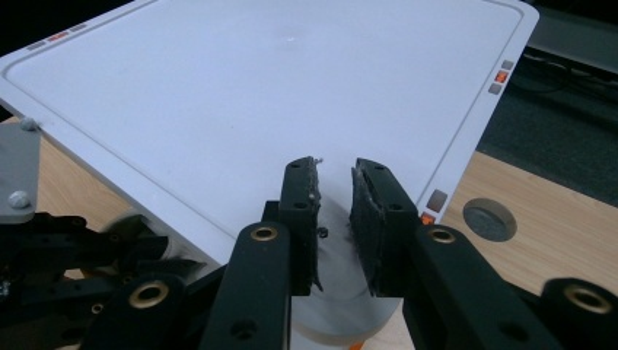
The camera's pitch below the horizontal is 51 degrees.
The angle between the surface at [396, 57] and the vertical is 87 degrees.
